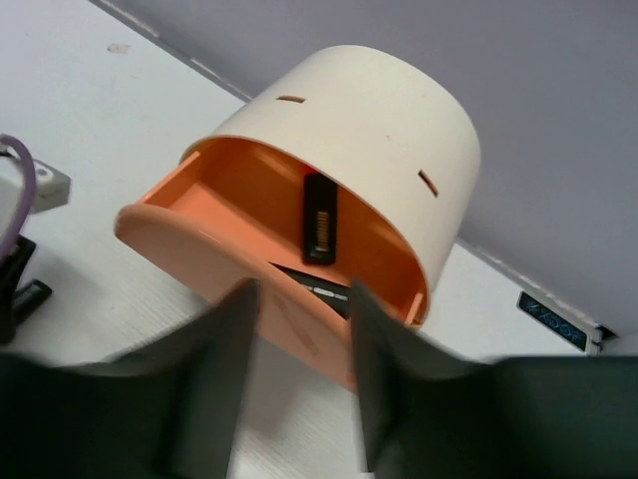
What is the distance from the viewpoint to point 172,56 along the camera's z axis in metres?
0.630

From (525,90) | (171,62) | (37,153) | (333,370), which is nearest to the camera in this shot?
(333,370)

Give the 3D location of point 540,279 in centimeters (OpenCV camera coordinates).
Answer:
(33.1, 5.1, 57.9)

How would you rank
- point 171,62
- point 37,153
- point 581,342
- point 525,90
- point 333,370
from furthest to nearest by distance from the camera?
1. point 171,62
2. point 581,342
3. point 37,153
4. point 525,90
5. point 333,370

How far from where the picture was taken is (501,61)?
16.30 inches

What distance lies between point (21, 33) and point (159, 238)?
0.582 meters

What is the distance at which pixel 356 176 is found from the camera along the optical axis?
238mm

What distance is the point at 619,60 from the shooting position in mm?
362

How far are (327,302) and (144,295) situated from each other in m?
0.254

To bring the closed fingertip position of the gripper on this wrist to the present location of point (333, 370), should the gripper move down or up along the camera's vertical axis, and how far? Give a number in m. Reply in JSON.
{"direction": "down", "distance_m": 0.059}

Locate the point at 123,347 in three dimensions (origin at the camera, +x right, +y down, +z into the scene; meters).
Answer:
(-0.197, 0.102, 0.389)

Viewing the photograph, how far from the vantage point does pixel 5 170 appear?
28.0cm

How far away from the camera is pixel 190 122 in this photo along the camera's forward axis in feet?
1.858

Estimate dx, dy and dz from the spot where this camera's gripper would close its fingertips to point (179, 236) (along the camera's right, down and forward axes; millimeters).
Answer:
(-68, -22, 59)

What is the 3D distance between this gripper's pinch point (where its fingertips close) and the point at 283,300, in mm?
55

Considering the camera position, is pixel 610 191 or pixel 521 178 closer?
pixel 610 191

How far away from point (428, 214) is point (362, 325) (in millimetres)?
174

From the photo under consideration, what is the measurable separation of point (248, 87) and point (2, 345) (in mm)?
477

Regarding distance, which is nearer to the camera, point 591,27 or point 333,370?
point 333,370

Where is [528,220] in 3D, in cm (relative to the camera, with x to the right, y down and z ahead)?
(28.4, -3.4, 52.5)

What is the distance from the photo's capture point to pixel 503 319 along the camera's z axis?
52.6 centimetres

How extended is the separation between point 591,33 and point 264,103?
1.045 feet

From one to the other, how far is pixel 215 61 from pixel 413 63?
335mm

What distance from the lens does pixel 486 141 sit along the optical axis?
0.483 meters

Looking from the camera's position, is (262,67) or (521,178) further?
(262,67)

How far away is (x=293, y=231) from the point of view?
29.3 cm

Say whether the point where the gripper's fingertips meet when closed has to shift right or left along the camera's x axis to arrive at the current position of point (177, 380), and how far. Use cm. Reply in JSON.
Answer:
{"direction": "left", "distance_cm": 1.6}
